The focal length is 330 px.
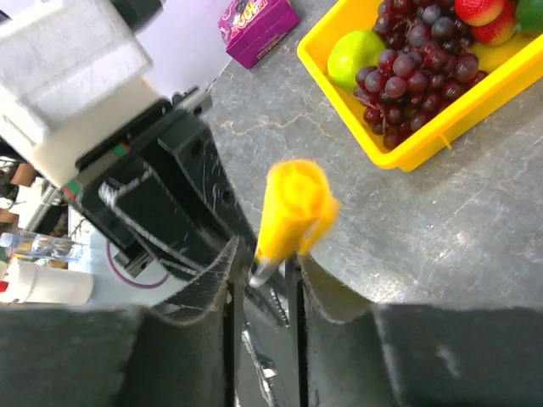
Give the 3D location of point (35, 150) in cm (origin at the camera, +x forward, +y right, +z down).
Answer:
(11.7, -8.4, -1.9)

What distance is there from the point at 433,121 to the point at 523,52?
8.1cm

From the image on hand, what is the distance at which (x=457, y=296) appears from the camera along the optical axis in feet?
0.98

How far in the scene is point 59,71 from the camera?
8.6cm

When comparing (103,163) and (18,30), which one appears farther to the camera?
(103,163)

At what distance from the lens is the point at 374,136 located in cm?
36.9

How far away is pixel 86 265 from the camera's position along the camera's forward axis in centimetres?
85.5

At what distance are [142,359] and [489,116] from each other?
383 mm

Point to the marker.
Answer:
[292,211]

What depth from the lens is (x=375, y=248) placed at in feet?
1.19

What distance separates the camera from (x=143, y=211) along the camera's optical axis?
5.40 inches

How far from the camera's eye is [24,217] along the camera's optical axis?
1276 mm

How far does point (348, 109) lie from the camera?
36.6 centimetres

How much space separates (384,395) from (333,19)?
1.567 feet

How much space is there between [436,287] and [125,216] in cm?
29.0

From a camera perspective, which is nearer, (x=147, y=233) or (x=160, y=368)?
(x=160, y=368)

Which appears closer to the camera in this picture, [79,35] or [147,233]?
[79,35]

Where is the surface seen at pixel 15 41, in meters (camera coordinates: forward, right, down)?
(0.080, -0.062, -0.039)
